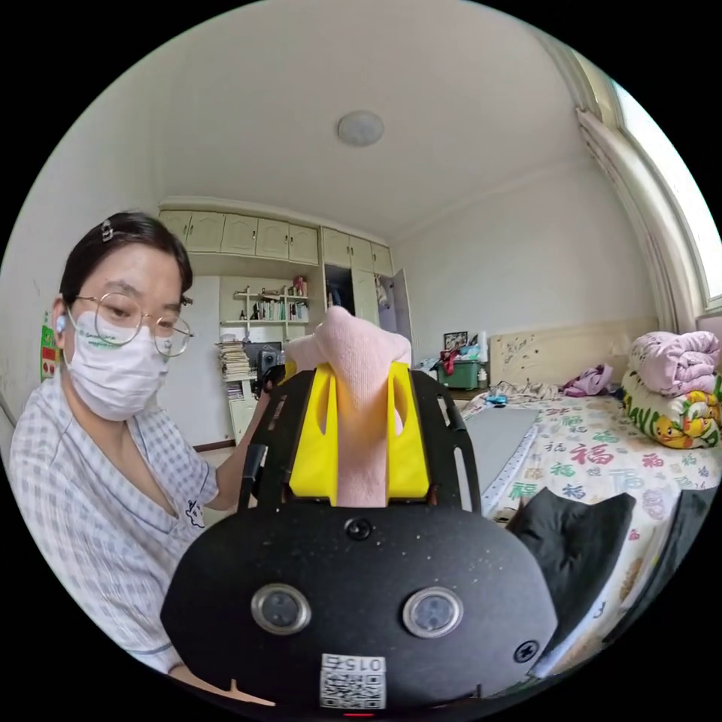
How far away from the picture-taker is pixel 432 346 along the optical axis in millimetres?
2965

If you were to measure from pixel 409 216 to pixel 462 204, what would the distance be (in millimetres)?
824

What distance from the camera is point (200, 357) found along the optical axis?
7.584ft

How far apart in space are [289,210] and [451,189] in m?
2.185

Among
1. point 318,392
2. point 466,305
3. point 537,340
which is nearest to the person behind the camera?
point 318,392

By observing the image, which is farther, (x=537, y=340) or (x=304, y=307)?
(x=304, y=307)

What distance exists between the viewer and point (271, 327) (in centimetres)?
280.8

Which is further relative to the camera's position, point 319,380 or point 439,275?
point 439,275

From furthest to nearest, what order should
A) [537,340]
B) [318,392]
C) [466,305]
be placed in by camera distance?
[466,305]
[537,340]
[318,392]

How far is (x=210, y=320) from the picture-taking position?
93.25 inches

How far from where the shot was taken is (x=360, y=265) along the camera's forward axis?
9.988 ft

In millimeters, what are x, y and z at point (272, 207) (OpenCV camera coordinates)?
(-1158, -2092, 2151)

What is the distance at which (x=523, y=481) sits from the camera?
22.06 inches

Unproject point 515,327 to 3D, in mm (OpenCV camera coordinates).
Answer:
(1746, -477, 2040)

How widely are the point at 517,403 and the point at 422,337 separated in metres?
1.778

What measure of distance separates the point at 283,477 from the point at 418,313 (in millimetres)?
3310

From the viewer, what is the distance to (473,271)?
239.2cm

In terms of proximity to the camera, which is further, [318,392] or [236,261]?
[236,261]

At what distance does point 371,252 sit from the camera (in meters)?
3.184

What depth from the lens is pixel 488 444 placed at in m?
0.937

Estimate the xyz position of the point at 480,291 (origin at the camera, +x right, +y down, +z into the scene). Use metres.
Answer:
(1.492, -0.980, 2.344)

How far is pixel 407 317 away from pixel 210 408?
314.9cm

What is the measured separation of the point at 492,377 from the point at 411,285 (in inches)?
74.80
